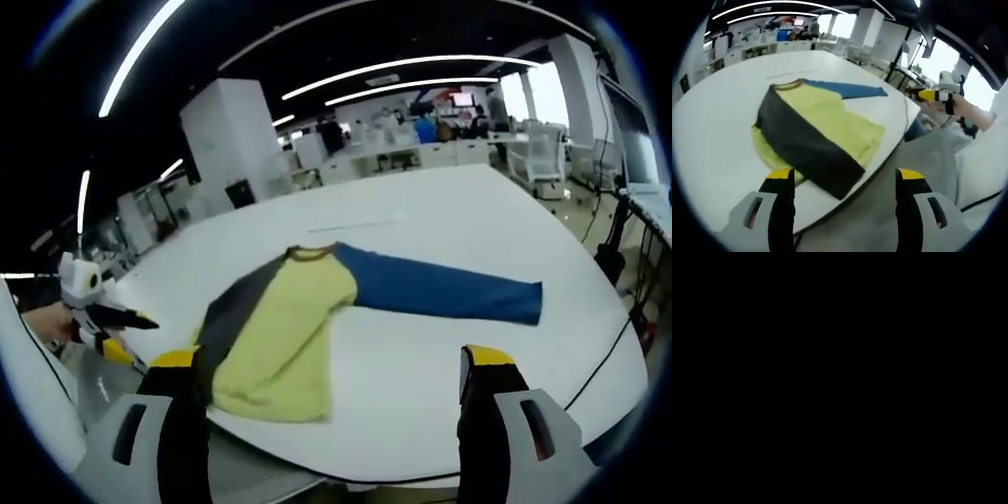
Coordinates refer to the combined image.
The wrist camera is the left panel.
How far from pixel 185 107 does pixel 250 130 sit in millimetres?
1360

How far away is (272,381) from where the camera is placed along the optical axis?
0.845 ft

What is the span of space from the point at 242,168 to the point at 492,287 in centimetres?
314.8

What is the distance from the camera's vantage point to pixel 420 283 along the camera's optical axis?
0.349 meters

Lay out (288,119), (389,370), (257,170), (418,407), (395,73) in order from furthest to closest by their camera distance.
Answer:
(288,119) > (395,73) > (257,170) > (389,370) > (418,407)

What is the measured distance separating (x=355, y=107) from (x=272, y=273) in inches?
254.63

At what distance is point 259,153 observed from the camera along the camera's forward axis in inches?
116.94

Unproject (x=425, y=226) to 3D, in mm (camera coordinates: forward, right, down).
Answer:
(515, 232, -65)

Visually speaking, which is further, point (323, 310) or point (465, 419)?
point (323, 310)

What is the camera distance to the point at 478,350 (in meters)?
0.080

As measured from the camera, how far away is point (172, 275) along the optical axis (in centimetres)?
78.4

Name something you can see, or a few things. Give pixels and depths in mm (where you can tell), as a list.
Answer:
- blue sleeve (441, 294): 310 mm
- shirt (284, 336): 326 mm
- cable (607, 358)
- table (462, 210): 530 mm

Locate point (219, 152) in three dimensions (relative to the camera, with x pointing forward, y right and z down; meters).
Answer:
(2.740, -1.639, -1.462)

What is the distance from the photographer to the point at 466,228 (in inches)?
17.56

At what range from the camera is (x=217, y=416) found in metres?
0.216

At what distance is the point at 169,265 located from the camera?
3.009 feet

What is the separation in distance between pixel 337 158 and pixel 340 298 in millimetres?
2511

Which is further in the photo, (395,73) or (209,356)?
(395,73)
